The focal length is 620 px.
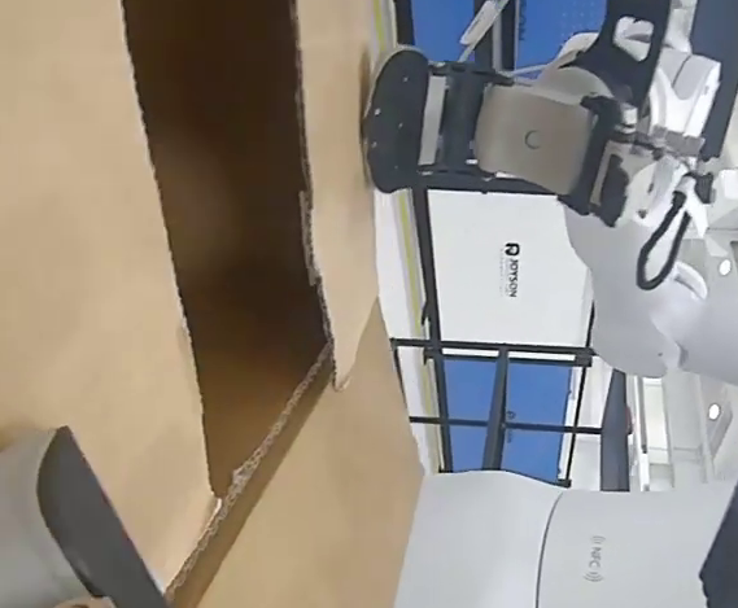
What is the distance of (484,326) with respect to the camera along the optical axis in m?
3.841

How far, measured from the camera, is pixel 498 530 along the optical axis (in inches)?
18.26

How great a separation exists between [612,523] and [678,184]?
25.3 centimetres

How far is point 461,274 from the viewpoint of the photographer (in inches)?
144.47

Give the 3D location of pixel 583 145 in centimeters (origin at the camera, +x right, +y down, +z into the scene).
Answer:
(9.6, -7.1, 28.9)

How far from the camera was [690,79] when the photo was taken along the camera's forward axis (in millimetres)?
394

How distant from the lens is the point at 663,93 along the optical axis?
360 mm

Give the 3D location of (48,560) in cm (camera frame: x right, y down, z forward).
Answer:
(-4.2, 3.3, 7.9)

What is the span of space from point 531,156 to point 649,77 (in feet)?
0.303

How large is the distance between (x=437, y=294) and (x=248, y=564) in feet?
11.947

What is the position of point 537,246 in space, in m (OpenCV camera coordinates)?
(0.919, -0.313, 3.456)

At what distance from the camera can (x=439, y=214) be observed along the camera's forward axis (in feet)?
11.483

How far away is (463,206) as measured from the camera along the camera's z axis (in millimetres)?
3435

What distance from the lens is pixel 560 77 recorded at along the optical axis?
31.9cm

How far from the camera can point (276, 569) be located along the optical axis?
0.595 feet

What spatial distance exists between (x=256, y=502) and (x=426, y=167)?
19.4 centimetres

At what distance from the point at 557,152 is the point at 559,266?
3.333 metres
